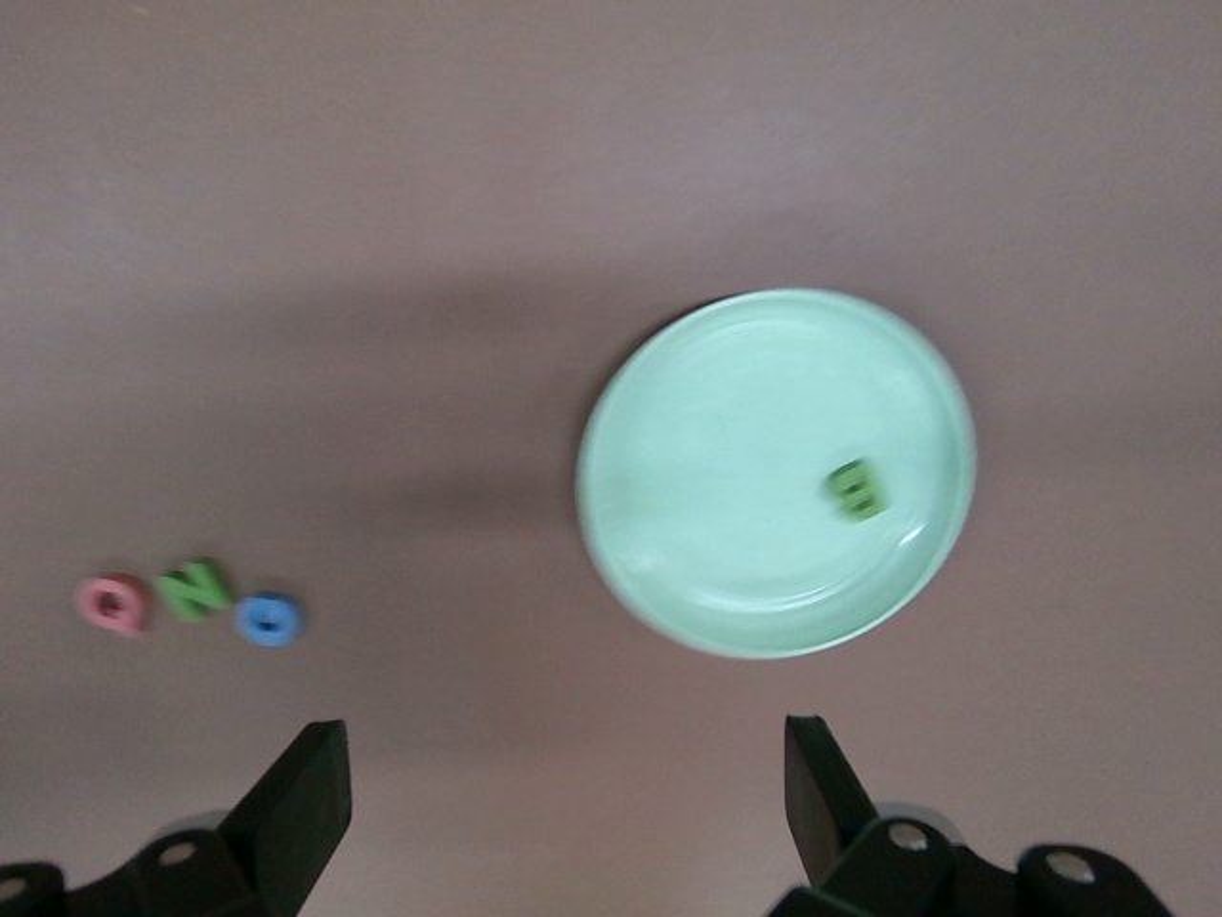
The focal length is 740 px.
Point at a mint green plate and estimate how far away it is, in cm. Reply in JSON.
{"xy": [778, 457], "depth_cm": 39.6}
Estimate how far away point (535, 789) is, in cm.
46.4
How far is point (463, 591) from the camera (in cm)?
42.3
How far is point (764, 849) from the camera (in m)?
0.48
